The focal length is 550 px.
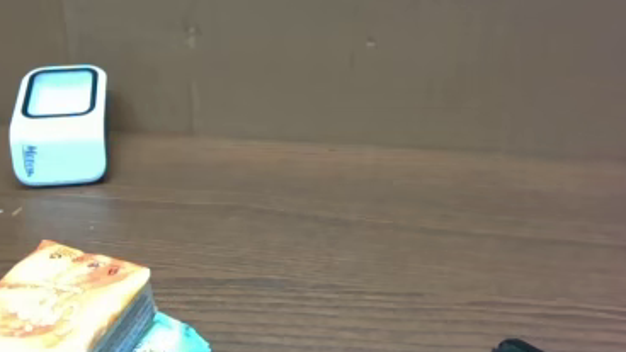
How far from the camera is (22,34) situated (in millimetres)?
595

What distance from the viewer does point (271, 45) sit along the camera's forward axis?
0.588 metres

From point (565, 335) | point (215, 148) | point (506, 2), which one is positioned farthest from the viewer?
point (215, 148)

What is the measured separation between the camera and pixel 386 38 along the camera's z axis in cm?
57.9

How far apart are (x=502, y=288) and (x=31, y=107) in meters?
0.443

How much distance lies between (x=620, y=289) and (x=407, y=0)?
31.2 centimetres

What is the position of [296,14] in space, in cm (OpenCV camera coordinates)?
(-1.8, -16.7, 57.2)

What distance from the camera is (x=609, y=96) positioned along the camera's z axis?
59.4 cm

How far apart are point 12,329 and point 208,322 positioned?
8.03 inches

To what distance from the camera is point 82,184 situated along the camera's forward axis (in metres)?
0.520

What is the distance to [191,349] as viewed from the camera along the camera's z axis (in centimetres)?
20.6

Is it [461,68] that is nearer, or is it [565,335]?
[565,335]

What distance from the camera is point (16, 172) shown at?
491 mm

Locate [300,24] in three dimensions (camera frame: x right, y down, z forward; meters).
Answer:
(-0.015, -0.158, 0.576)

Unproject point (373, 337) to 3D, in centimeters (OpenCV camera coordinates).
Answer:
(3.7, 10.4, 36.7)

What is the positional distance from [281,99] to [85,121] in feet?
0.707

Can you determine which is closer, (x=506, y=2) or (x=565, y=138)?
(x=506, y=2)

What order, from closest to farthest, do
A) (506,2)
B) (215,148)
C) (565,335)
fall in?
(565,335) → (506,2) → (215,148)

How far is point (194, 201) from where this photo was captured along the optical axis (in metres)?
0.504

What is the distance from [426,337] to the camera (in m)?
0.372

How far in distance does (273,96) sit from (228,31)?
86 millimetres

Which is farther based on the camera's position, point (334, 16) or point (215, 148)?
point (215, 148)

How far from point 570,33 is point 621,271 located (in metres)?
0.239
